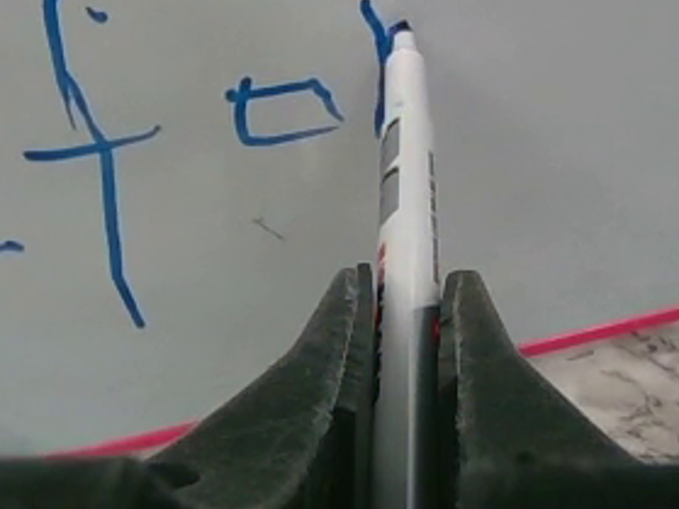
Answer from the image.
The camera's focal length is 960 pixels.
1. Tell me how far into the scene the spot at column 388, row 339 sits, measured from the camera.
(A) 1.8 centimetres
(B) 12.7 centimetres
(C) 6.6 centimetres
(D) 3.4 centimetres
B
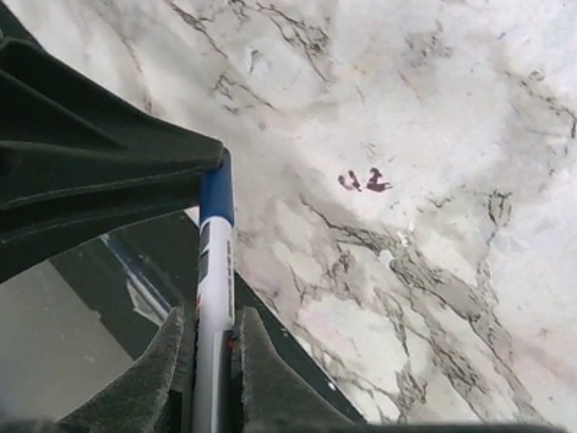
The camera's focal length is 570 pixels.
2. Tell me how far into the scene the spot at column 518, row 255 sits, measured from the camera.
(A) 21.2 centimetres
(B) 44.3 centimetres
(C) 10.2 centimetres
(D) 4.9 centimetres
A
